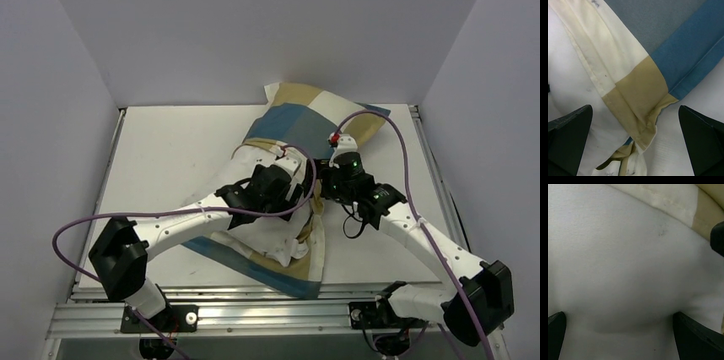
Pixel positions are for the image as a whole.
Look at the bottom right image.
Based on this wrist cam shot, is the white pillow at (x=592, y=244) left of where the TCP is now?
yes
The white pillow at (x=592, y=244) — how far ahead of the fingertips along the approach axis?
about 2.2 centimeters
